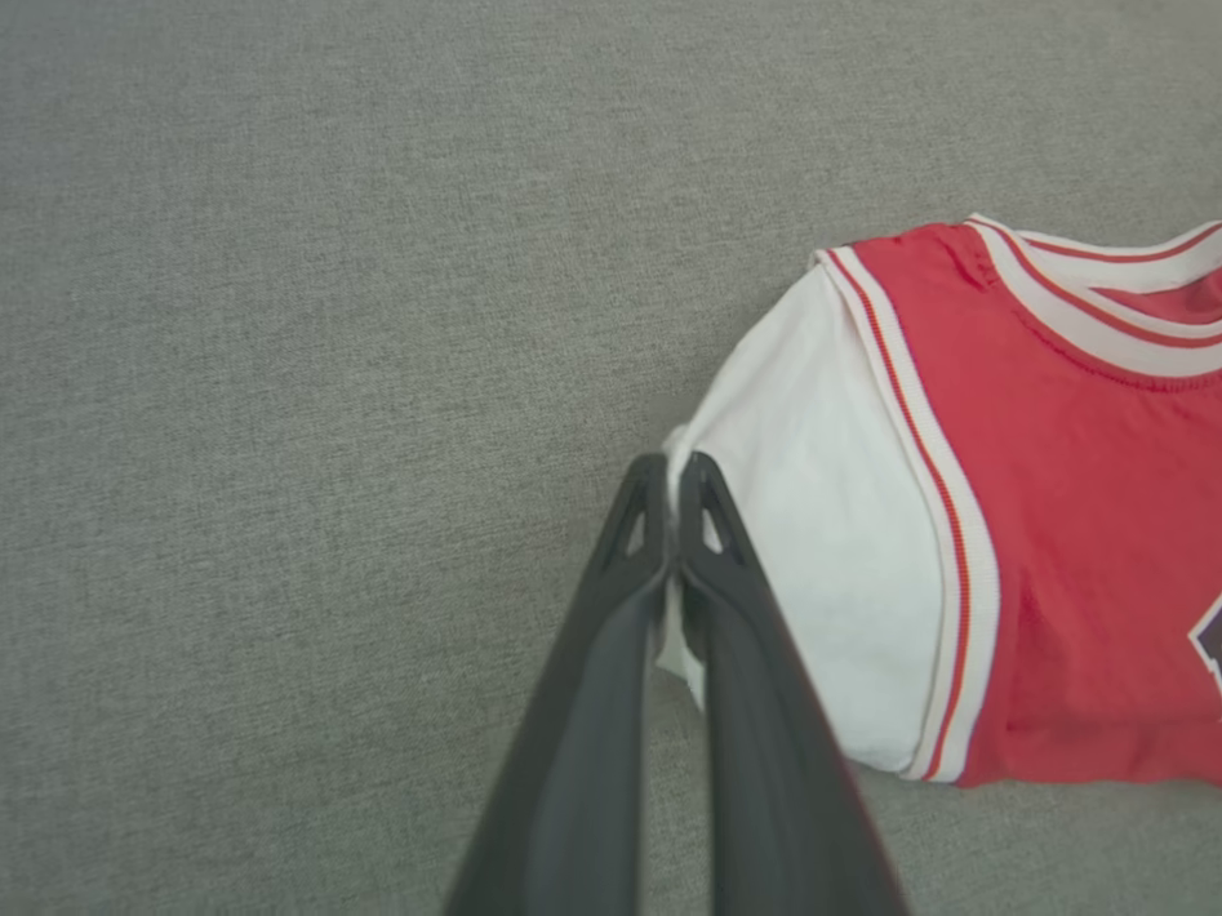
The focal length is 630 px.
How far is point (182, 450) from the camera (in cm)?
17.7
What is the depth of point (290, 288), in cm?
19.5
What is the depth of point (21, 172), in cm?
19.8
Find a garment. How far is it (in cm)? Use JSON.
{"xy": [1121, 453], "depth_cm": 20.0}
